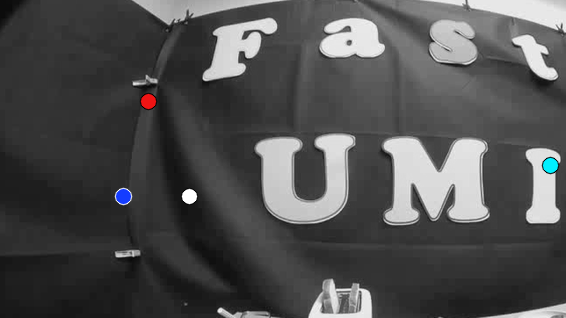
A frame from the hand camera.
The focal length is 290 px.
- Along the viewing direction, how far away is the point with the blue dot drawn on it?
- Depth: 0.94 meters.
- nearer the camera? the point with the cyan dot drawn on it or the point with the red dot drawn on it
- The point with the cyan dot drawn on it, I think.
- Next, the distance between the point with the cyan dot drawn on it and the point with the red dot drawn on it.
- Roughly 1.55 meters.
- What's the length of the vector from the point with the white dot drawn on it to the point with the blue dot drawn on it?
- My estimate is 0.28 meters.
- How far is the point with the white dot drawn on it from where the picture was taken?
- It's 0.93 meters away.
